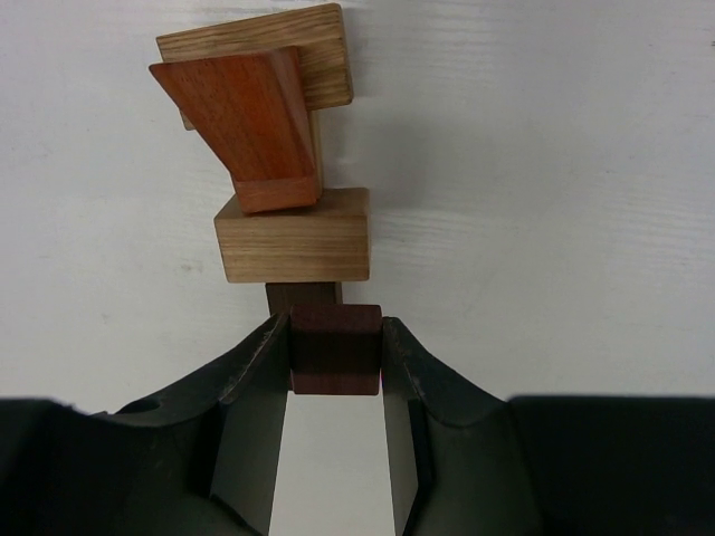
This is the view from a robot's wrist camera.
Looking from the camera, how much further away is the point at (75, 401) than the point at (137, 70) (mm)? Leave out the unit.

96

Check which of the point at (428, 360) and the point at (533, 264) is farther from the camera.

point at (533, 264)

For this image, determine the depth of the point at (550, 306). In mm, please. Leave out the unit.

212

